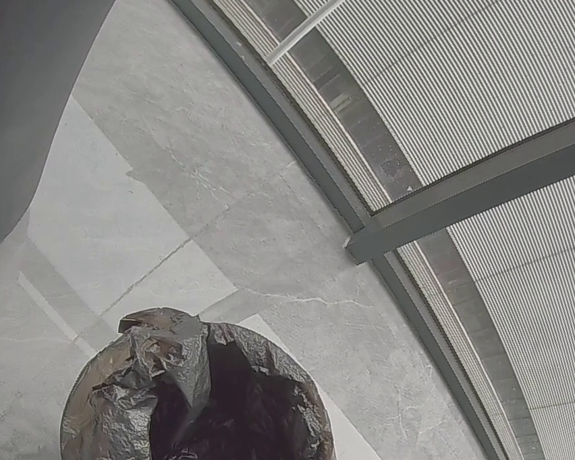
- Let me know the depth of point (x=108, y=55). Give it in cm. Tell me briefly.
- 67.9 cm from the camera.
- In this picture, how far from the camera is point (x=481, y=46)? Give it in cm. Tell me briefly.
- Looks like 74.6 cm.
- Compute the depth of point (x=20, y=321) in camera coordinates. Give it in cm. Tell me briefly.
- 36.4 cm or so.
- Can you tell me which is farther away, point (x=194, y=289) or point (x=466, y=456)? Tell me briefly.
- point (x=466, y=456)
